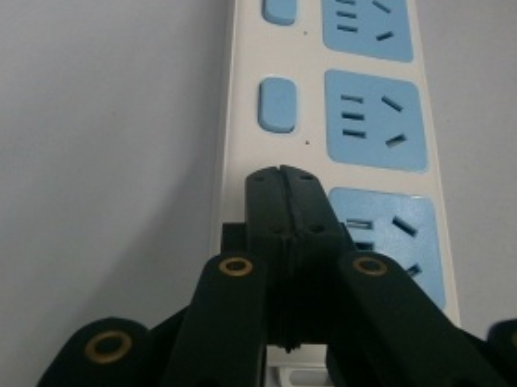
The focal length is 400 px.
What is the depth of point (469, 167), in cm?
16.5
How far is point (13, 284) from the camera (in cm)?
12.0
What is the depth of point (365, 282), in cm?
6.6
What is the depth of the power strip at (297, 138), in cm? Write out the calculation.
Physical span ≈ 7.0 cm
Edge pixels: (223, 138), (434, 138)
Apparent span = 434 − 223 = 211 px
Distance from the camera = focal length × physical span / apparent span = 400 × 7.0 / 211 = 13.3 cm
